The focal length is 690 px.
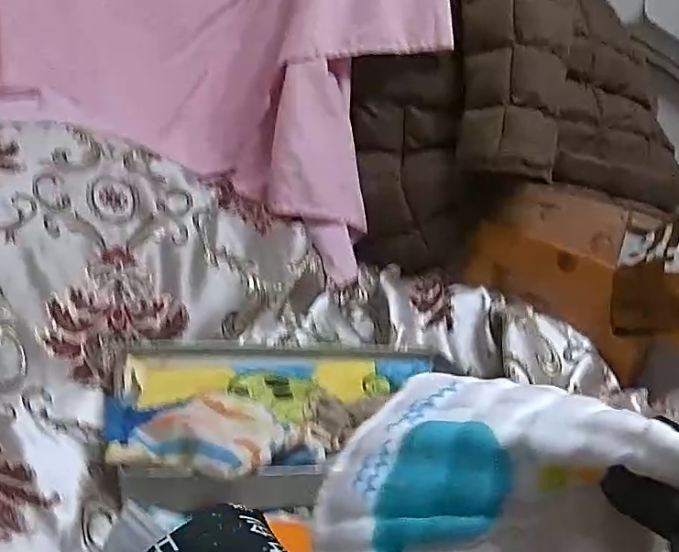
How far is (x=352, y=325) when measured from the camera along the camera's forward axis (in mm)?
844

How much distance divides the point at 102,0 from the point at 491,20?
0.635m

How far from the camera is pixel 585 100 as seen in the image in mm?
1045

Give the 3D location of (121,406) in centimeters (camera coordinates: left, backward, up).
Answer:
(18.2, -54.5, -10.5)

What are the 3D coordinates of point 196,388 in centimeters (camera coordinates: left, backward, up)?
(14.3, -67.2, -11.1)

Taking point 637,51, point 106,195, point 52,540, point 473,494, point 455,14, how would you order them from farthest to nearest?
point 637,51 → point 455,14 → point 106,195 → point 52,540 → point 473,494

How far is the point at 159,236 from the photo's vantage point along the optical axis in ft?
2.528

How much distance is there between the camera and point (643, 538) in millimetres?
176

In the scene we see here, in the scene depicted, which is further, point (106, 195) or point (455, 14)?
point (455, 14)

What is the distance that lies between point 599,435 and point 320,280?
0.733m

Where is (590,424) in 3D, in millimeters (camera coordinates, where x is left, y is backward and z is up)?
(-71, -182, -39)

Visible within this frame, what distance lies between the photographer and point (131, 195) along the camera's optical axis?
0.799 metres

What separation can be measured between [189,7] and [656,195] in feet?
2.758

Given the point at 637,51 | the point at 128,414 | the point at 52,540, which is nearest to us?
the point at 52,540

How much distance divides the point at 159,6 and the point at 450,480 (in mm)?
1138

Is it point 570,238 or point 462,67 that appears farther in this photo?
point 462,67

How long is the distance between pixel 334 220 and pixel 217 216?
0.675ft

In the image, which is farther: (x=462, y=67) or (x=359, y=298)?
(x=462, y=67)

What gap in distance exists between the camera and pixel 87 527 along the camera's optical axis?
434mm

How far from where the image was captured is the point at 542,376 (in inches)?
27.80

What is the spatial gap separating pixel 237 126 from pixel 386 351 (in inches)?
21.99

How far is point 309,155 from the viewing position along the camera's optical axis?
0.977 metres

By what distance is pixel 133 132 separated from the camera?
3.640ft
